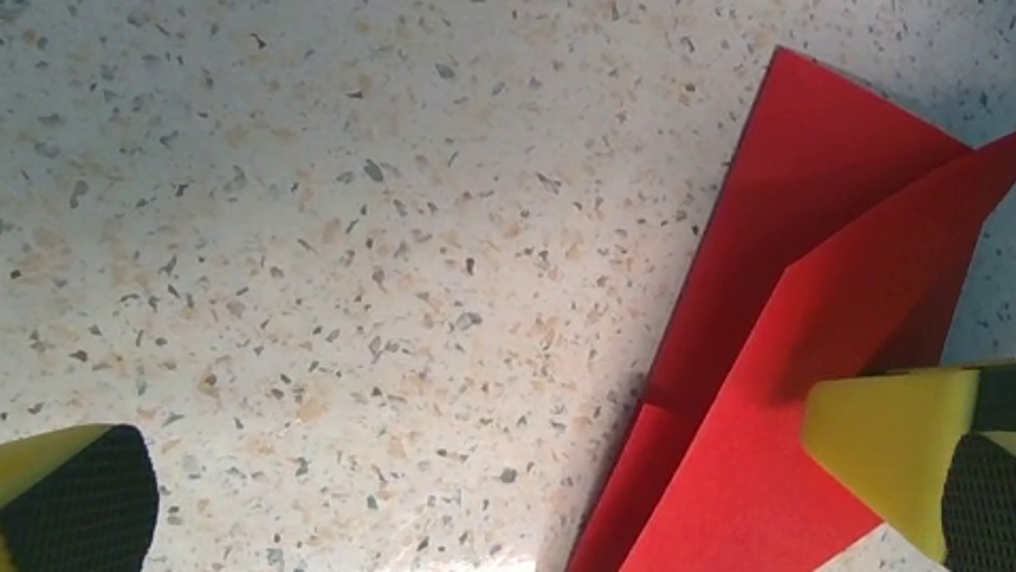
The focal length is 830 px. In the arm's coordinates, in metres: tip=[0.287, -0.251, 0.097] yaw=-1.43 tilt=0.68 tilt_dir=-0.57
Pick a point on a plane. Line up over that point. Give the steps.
Plane: at (791, 360)
Spot straight below the gripper: (355, 341)
Gap right in the image: about 0.100 m
Gap up in the image: about -0.009 m
Image right, in the arm's axes = (cos(yaw), sin(yaw)) = (cos(-1.43), sin(-1.43)) = (0.140, -0.990)
Image up, in the arm's axes = (-sin(yaw), cos(yaw)) = (0.990, 0.140)
Move = gap right * image right + gap up * image up = 0.100 * (0.140, -0.990) + (-0.009) * (0.990, 0.140) = (0.005, -0.100) m
New position = tip + move = (0.287, -0.251) + (0.005, -0.100) = (0.292, -0.351) m
Distance to move = sqrt(0.005^2 + (-0.100)^2) = 0.100 m
Lined up to begin with (within 0.02 m)? 0.100 >= 0.02, so no
